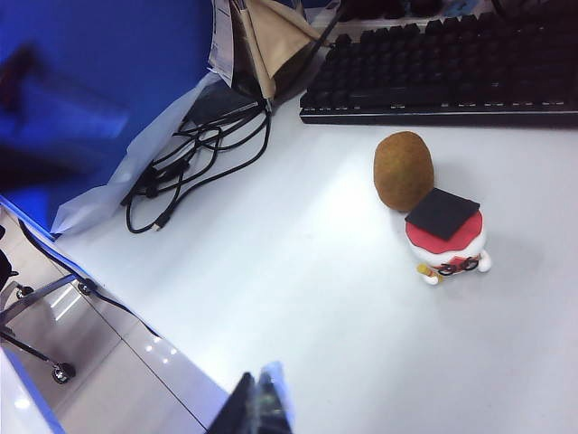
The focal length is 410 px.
**Question:** teleop here, will the kiwi fit between the pads at 2cm open?
**Answer:** No.

**Question:** Please, the length of the kiwi (cm)? Number only.
**Answer:** 7.0

